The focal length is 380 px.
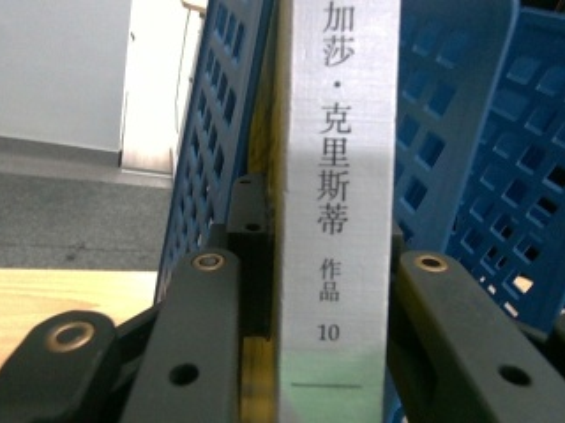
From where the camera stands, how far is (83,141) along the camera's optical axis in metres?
1.447

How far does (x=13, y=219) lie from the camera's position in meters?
1.151

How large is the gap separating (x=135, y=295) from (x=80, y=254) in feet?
3.067

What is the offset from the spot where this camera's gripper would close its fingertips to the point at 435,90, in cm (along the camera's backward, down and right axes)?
(-4.2, -5.0, 5.4)

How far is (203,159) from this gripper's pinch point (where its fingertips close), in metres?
0.060

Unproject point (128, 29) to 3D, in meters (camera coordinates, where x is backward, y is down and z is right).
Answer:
(-1.280, -0.620, -0.524)

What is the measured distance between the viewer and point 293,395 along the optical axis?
6.7 centimetres

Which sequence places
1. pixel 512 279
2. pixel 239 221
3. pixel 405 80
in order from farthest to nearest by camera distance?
pixel 512 279 → pixel 405 80 → pixel 239 221

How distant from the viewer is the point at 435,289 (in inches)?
2.74

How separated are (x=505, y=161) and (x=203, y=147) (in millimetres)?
162

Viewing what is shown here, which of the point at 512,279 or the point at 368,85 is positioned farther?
the point at 512,279

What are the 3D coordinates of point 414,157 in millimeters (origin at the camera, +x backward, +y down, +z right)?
(-159, -22, 54)

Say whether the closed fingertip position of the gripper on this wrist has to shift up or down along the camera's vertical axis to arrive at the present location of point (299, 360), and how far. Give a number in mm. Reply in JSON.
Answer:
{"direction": "down", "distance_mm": 24}

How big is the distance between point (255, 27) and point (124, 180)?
153.6cm

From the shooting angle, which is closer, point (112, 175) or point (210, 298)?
point (210, 298)

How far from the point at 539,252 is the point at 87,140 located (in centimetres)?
156.0

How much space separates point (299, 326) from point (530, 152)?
18.9 cm

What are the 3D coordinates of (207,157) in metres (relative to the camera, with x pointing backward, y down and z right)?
(-0.147, -0.021, -0.029)

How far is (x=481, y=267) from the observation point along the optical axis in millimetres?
217

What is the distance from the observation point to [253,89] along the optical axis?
0.303 feet

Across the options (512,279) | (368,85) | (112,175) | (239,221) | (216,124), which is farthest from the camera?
(112,175)

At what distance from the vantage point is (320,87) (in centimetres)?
6.2

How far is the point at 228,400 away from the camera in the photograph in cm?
4.7

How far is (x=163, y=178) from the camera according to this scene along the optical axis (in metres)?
1.586

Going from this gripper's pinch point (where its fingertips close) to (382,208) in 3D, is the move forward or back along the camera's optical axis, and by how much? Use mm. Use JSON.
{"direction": "back", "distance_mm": 47}

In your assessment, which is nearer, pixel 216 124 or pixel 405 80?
pixel 216 124

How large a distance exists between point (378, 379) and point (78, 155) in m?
1.634
